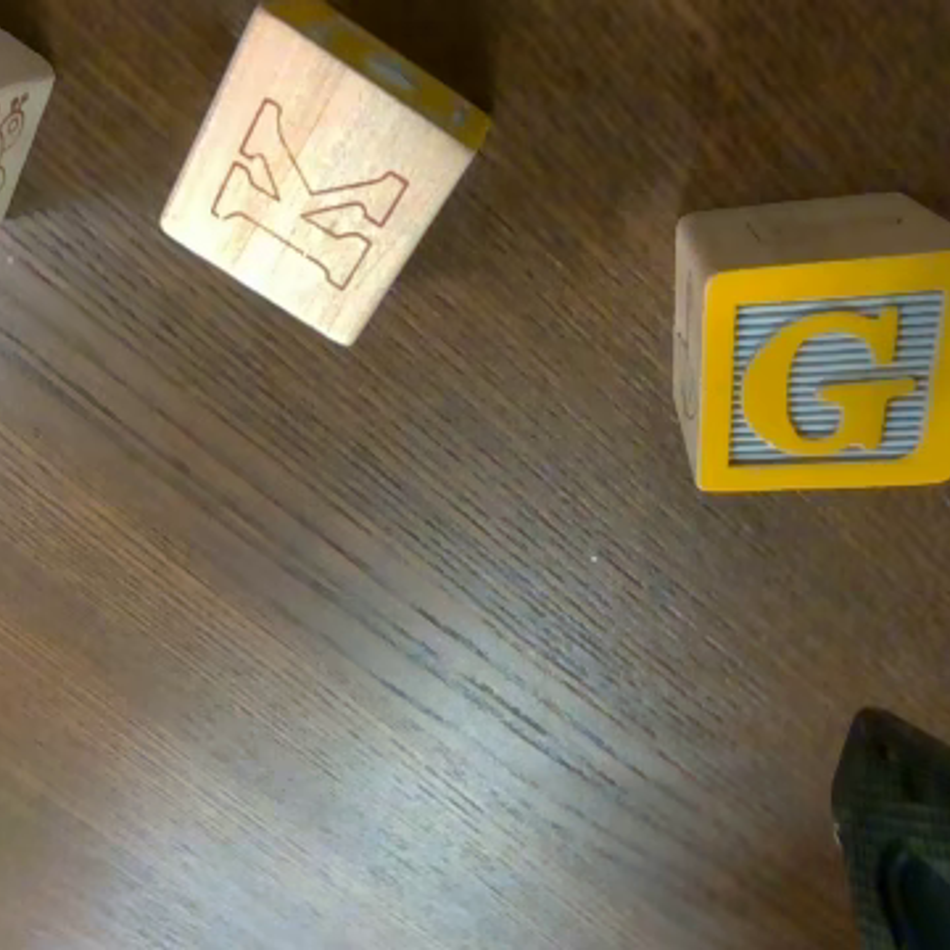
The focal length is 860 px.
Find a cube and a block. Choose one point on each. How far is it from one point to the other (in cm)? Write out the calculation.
Cube: pixel (829, 288), depth ≈ 10.0 cm
Block: pixel (339, 141), depth ≈ 10.4 cm
Difference across the image ≈ 6.1 cm
Depth difference = 10.4 − 10.0 = 0.4 cm
Distance = √(difference across the image² + depth difference²) = √(6.1² + 0.4²) = 6.1 cm
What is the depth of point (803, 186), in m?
0.121
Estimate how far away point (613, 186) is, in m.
0.126
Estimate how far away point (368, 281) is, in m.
0.112
